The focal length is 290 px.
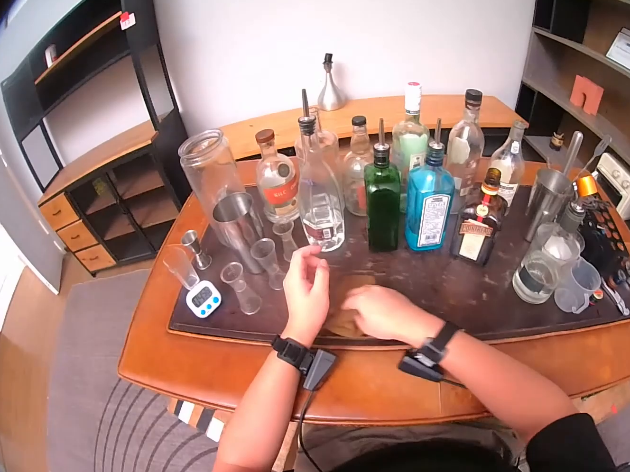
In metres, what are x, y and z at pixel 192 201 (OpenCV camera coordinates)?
(-0.373, -0.105, 0.822)

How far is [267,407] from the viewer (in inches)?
14.25

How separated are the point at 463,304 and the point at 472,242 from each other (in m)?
0.121

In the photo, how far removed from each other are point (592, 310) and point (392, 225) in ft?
1.571

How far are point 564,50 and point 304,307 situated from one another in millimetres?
2005

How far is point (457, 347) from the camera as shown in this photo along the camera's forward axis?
332 mm

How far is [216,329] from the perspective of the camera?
0.564 metres

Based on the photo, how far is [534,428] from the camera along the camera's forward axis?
23.1cm

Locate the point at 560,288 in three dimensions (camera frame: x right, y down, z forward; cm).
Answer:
(48.8, 10.4, 42.9)

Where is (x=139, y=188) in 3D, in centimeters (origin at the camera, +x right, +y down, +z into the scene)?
(-106.7, -28.8, 149.7)

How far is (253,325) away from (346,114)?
1241 mm

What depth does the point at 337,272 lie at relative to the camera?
58.3cm

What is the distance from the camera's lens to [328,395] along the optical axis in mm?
417

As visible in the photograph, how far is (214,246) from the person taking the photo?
71.6 centimetres

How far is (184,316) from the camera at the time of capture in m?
0.578

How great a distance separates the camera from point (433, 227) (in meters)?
0.528

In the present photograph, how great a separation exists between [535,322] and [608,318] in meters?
0.199
